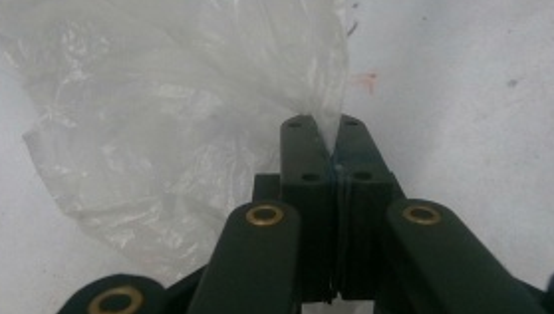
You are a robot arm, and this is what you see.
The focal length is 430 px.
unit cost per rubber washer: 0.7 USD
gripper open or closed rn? Closed, or very nearly.
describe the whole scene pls Dark gripper fingers with brass-colored rings at the joints reach in from the bottom of the frame. Crumpled translucent plastic spreads across the upper left, up to the fingertips. The background is a plain whitish surface with a faint reddish mark and a few small dark specks.
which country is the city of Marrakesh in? Morocco
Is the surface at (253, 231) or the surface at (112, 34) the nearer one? The surface at (253, 231).
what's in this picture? A dark robot gripper over a whitish surface, next to a crumpled sheet of clear plastic.
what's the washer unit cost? The rubber washer costs 0.7 USD per unit.
